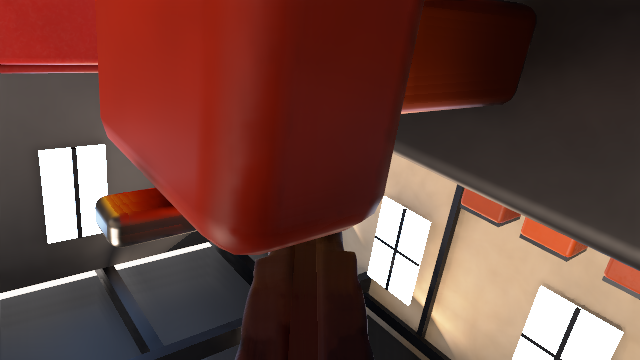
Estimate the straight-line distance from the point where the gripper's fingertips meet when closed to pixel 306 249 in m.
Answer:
0.04

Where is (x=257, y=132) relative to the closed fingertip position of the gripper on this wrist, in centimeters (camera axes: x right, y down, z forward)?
(-0.3, -2.1, -11.4)

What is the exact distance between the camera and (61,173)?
4392 mm

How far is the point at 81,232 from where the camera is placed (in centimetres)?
471.0

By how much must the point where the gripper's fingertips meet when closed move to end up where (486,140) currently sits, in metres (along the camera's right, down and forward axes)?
(0.061, -0.029, -0.004)

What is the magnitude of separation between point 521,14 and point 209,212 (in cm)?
8.5

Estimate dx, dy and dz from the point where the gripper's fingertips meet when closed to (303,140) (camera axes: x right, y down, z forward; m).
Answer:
(0.002, -0.020, -0.111)

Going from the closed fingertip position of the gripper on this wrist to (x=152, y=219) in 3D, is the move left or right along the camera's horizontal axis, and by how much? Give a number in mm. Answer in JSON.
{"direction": "left", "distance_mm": 22}

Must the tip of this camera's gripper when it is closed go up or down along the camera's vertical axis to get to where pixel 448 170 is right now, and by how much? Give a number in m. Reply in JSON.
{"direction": "up", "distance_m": 0.019}

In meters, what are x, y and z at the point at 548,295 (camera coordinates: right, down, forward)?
(1.738, 0.878, 3.604)

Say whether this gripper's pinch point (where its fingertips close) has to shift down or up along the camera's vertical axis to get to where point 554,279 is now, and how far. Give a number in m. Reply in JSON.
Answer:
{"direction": "down", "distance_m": 0.747}

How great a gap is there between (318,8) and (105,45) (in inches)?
1.80

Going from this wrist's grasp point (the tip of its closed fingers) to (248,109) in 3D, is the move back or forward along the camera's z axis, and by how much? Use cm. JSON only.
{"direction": "back", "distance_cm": 11.5}

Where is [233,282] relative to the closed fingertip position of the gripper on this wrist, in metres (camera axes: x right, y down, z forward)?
(-1.019, 1.196, 5.435)

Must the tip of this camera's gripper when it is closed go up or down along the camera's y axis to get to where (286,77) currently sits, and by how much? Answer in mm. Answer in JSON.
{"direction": "up", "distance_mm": 27}

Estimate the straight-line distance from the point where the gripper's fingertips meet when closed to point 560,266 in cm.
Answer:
392.1

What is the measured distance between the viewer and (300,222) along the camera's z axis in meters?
0.06

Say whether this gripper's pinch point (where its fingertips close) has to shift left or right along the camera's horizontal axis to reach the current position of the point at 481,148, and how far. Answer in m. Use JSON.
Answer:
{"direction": "right", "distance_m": 0.060}

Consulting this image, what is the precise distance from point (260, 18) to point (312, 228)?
0.03 metres

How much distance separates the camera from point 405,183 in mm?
4666
